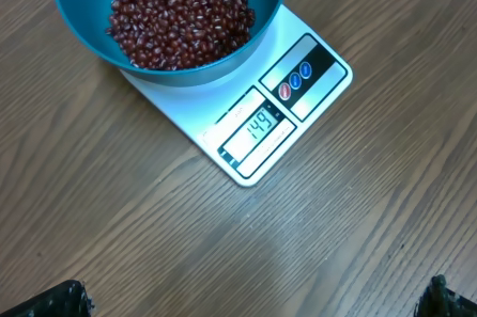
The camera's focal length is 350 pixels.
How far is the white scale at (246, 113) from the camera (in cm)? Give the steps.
Physical span ≈ 15.3 cm
Opposite edges: (185, 134), (296, 16)
Apparent span = √((296 - 185)² + (134 - 16)²) = 162 px
Distance = focal length × physical span / apparent span = 350 × 15.3 / 162 = 33.1 cm
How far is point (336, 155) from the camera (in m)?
0.329
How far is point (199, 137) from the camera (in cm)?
30.8
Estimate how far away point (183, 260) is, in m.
0.312
